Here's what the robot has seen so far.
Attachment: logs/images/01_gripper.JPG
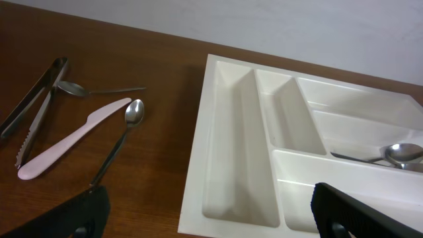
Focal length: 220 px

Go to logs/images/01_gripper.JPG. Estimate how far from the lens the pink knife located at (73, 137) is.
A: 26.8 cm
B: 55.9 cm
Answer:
A
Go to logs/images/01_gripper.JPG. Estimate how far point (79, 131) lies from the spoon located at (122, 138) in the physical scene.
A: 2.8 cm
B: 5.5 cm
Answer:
B
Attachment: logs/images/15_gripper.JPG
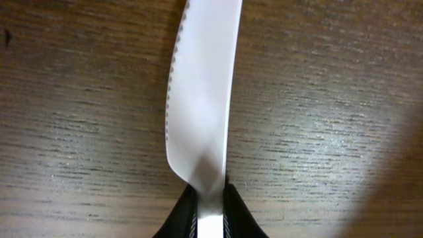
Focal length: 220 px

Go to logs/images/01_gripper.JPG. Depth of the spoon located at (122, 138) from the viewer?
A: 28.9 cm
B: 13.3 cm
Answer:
A
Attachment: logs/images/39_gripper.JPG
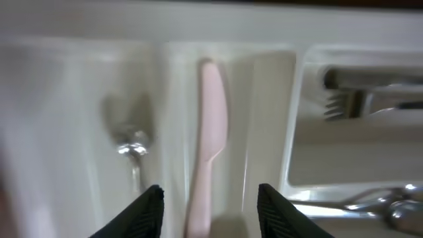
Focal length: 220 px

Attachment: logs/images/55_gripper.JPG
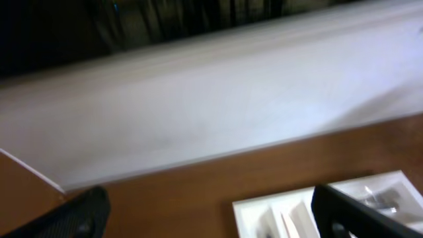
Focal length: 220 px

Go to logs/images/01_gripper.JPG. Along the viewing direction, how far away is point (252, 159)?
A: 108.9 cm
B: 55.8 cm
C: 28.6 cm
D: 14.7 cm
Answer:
C
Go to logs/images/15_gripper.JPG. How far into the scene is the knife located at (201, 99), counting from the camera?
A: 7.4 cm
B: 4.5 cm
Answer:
A
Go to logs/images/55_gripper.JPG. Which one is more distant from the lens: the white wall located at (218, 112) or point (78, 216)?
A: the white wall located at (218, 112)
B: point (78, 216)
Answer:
A
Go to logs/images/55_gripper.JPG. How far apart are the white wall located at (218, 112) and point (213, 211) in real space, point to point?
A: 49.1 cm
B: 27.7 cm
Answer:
B
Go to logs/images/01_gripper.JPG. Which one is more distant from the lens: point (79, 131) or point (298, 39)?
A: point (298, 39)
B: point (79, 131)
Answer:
A
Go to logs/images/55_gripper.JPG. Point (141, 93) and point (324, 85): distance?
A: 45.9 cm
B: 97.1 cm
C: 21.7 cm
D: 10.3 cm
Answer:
A
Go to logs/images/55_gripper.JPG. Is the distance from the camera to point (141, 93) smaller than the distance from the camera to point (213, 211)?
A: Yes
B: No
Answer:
A
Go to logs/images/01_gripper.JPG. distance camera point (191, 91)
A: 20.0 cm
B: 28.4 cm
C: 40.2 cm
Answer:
C
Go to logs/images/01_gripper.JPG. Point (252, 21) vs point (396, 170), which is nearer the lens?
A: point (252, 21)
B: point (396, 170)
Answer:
B
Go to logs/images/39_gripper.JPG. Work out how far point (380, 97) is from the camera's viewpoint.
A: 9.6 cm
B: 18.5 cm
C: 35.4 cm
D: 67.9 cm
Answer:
B
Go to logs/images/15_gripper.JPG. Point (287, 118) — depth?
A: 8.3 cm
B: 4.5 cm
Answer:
A
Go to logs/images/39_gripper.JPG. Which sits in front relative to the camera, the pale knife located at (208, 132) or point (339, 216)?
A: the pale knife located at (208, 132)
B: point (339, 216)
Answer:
A
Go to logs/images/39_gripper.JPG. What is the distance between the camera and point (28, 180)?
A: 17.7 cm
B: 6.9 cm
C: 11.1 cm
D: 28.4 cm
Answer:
A
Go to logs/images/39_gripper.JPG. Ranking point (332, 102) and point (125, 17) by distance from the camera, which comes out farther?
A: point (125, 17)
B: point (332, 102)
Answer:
B
